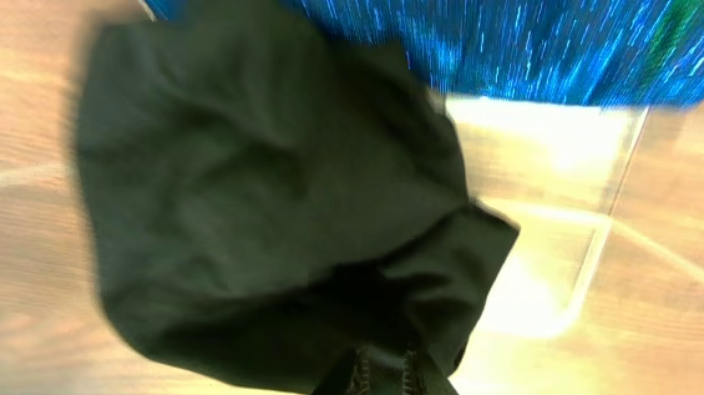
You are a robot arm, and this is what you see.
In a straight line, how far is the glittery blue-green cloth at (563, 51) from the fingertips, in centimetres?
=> Something like 13.0 cm.
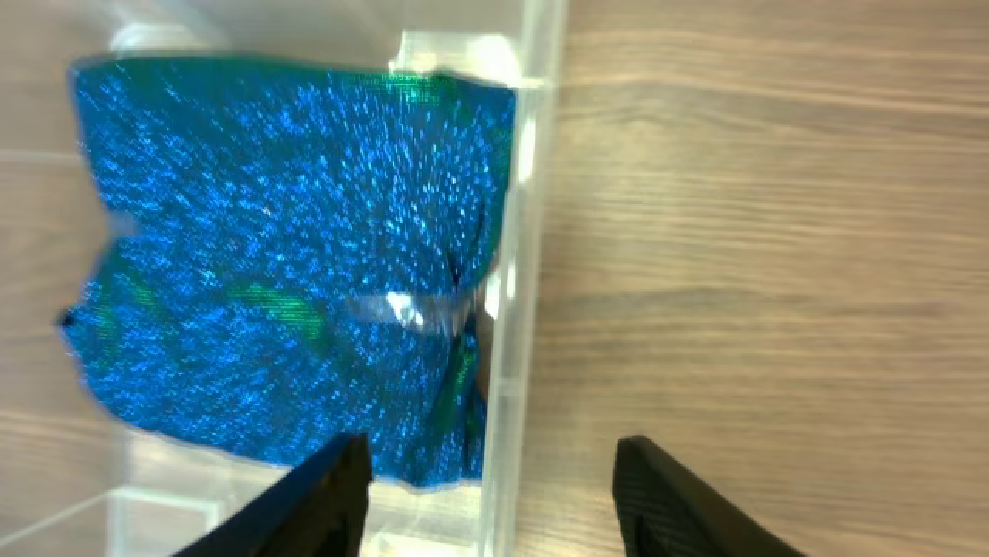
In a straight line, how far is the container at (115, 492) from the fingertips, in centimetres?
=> Something like 35.2 cm.
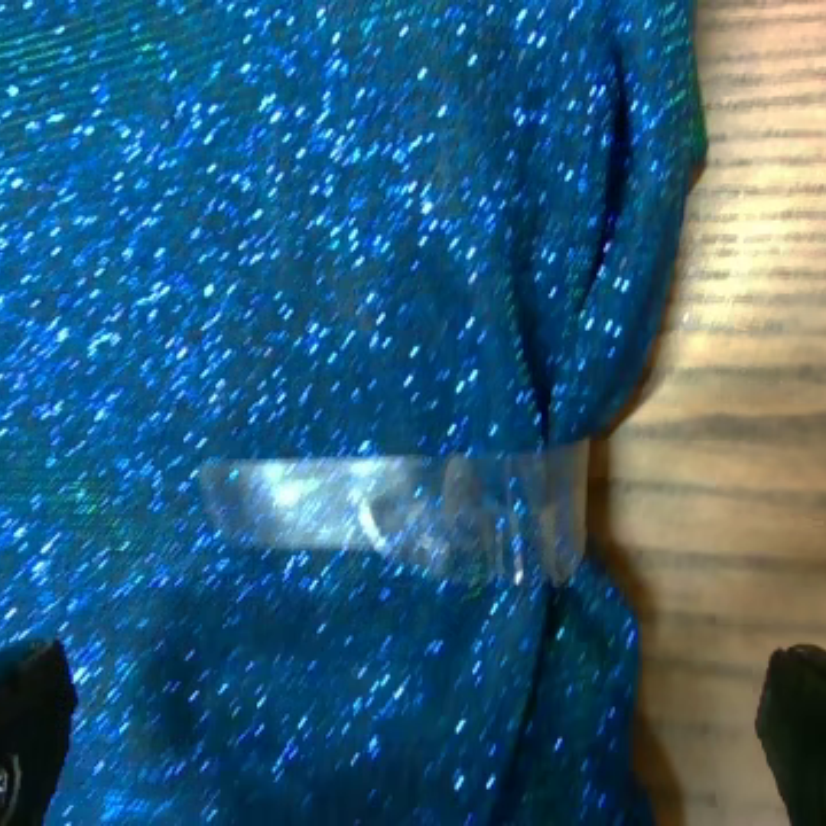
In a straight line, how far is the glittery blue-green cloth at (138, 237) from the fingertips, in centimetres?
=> Something like 11.7 cm.
